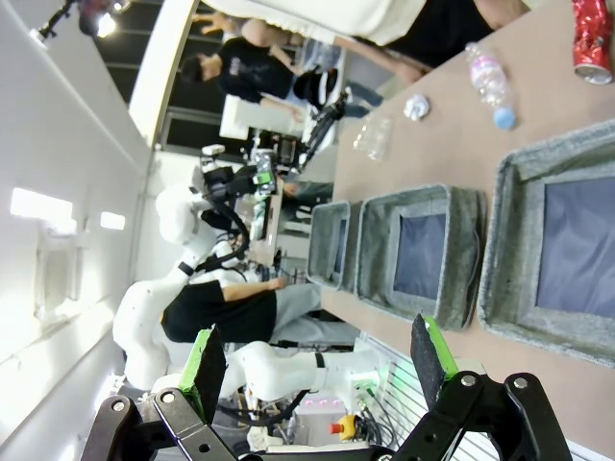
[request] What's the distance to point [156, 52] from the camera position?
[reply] 201.2 in.
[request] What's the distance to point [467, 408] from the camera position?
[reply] 3.2 in.
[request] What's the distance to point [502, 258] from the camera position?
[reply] 15.4 in.
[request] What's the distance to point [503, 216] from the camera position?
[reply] 15.4 in.
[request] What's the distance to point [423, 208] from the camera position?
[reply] 25.7 in.
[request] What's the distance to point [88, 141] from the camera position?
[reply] 117.5 in.
